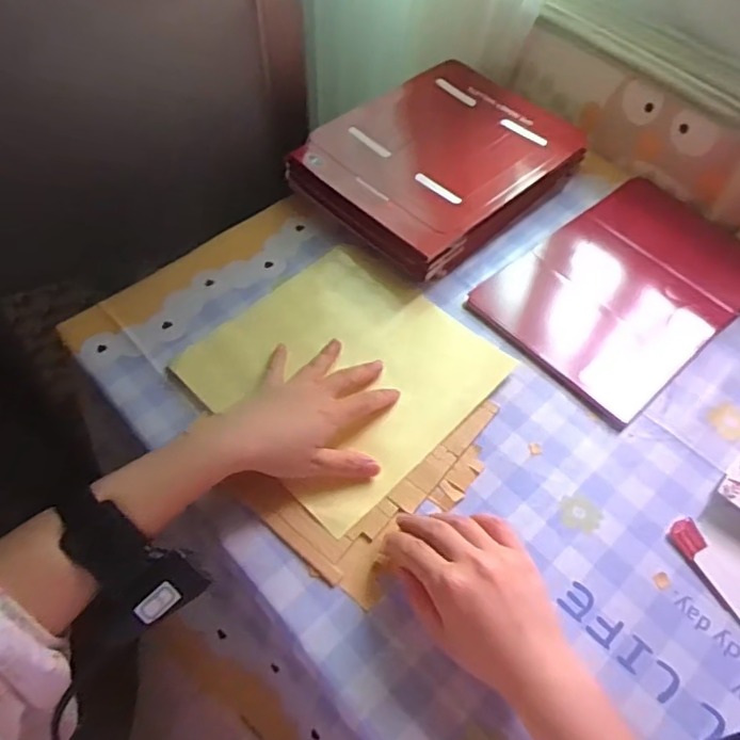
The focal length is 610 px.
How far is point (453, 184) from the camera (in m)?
0.62
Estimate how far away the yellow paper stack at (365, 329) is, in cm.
52.0
